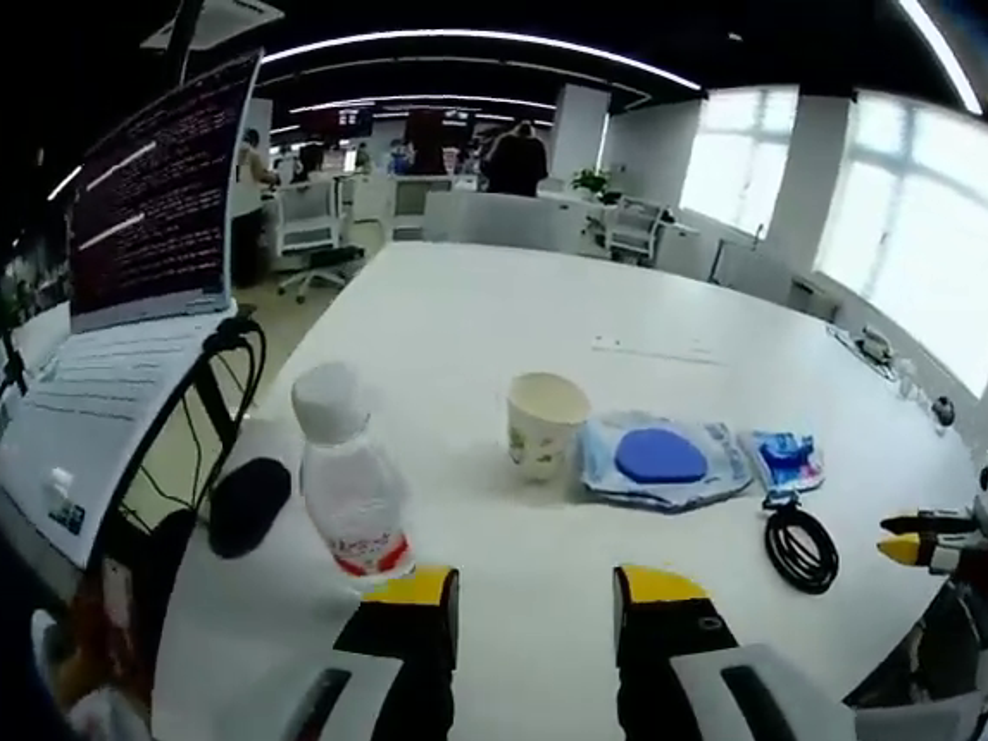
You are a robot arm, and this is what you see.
(1) For a robot that picked up the paper cup located at [547, 423], which way would it carry it to reach the small blue packet located at [785, 459], left or right in the frame?
Solution: Right.
(2) is the paper cup located at [547, 423] more than 30 millimetres across
Solution: Yep.
(3) As the camera sees it, how much left or right, up or down, and forward or back does the paper cup located at [547, 423] need to travel to get to the blue disc located at [659, 459]?
Solution: Right 121 millimetres, down 42 millimetres, forward 84 millimetres.
